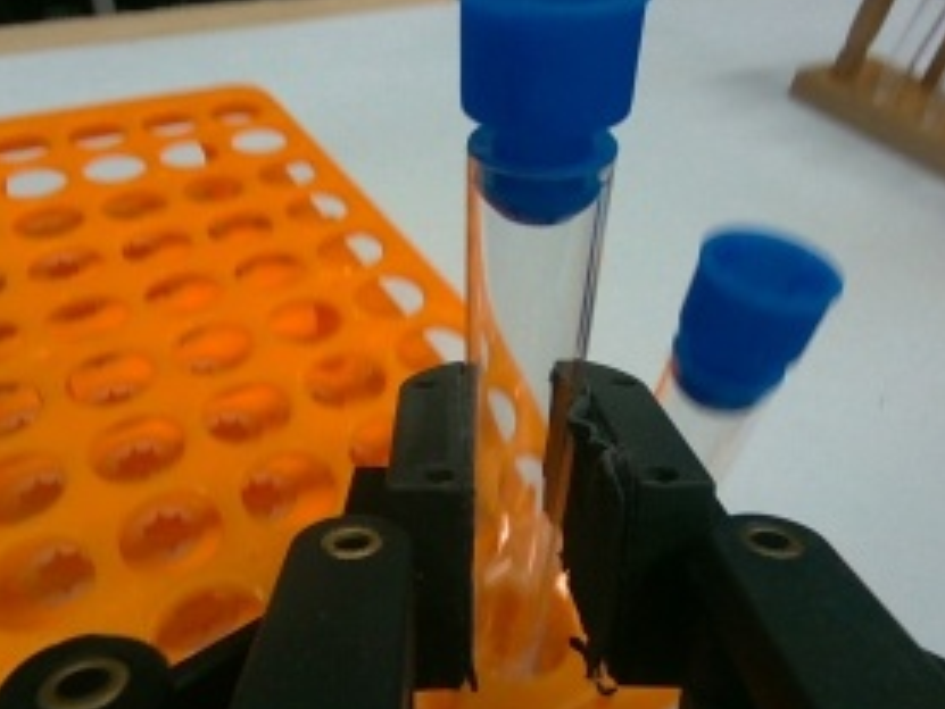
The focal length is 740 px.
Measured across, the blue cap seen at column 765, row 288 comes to 1.5 cm.
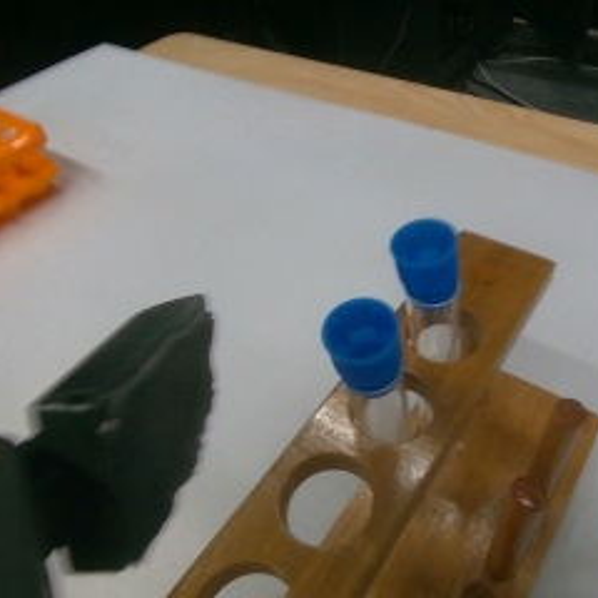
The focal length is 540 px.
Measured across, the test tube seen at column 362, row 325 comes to 1.4 cm.
